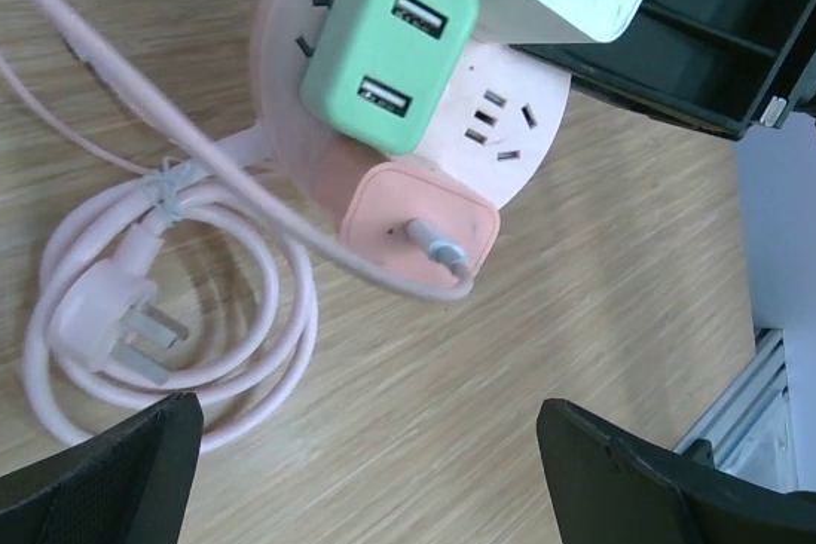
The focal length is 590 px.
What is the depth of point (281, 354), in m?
0.246
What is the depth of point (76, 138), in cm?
20.8
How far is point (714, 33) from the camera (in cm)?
17.6
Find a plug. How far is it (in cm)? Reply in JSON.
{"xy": [385, 57], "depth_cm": 12.5}
